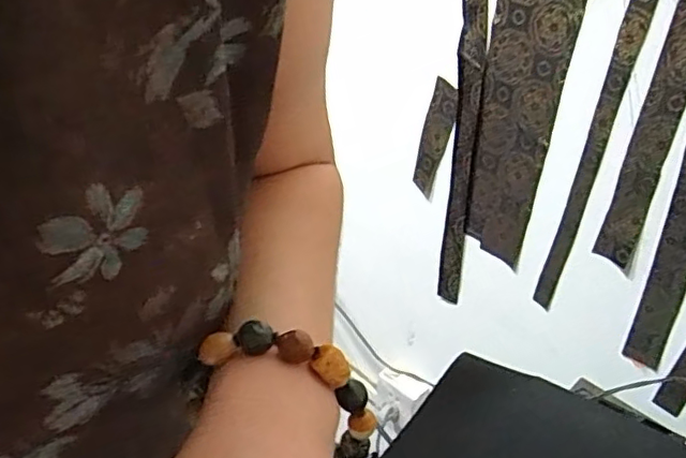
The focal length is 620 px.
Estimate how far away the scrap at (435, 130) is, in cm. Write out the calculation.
Edges: (451, 84), (420, 191)
Physical span ~ 16.2 cm
Span in pixels = sqrt((451 - 420)**2 + (191 - 84)**2) = 111 px
Distance from the camera = focal length * physical span / span in pixels = 620 * 16.2 / 111 = 90.5 cm
